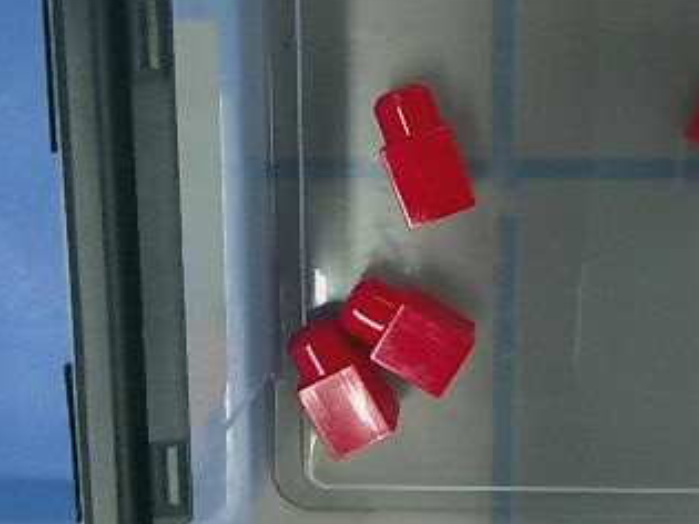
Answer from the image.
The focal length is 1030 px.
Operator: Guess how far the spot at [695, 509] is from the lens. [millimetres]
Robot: Close to 475 mm.
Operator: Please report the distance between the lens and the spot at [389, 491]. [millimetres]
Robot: It's about 487 mm away.
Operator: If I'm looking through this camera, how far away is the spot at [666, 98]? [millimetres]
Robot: About 430 mm from the camera.
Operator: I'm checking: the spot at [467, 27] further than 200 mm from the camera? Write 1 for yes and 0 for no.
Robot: 1
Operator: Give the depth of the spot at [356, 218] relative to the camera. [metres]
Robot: Approximately 0.457 m.
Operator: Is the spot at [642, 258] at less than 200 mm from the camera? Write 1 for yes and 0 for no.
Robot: 0
